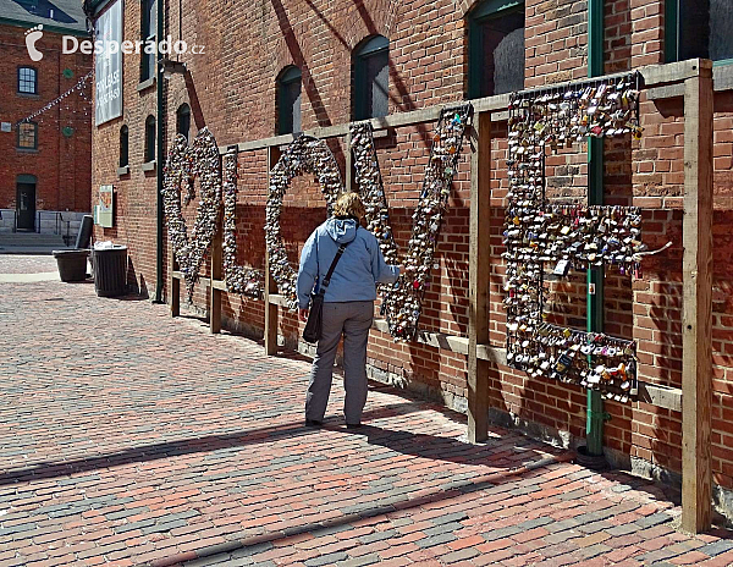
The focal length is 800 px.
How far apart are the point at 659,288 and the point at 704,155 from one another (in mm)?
1026

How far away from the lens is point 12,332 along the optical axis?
38.9 ft

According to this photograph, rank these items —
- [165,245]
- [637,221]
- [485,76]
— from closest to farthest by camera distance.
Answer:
1. [637,221]
2. [485,76]
3. [165,245]

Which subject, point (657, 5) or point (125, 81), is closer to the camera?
point (657, 5)

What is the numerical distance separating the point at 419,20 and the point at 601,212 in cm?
354

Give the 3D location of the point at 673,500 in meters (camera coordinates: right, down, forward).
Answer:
(1.92, 1.36, 4.97)

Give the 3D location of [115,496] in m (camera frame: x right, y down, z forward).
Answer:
(-1.60, 1.36, 5.08)

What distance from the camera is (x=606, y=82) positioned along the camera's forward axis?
5.13m

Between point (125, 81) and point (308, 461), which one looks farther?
point (125, 81)

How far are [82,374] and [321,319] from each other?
3.77 meters

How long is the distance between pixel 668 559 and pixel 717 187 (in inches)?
86.0

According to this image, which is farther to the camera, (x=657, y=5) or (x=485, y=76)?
(x=485, y=76)

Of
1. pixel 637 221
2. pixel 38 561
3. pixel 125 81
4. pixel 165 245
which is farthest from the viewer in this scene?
pixel 125 81

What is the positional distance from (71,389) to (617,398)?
220 inches

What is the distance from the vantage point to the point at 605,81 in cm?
514

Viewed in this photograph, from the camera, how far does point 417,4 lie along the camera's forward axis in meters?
7.86

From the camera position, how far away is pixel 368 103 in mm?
9070

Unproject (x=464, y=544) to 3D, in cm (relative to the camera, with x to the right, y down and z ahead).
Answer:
(54, 142, 434)

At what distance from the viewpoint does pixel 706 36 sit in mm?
5117

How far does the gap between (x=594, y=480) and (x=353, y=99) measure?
5.37 m

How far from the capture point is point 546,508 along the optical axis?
486cm

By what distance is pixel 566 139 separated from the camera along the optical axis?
17.8ft

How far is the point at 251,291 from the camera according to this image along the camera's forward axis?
10797mm
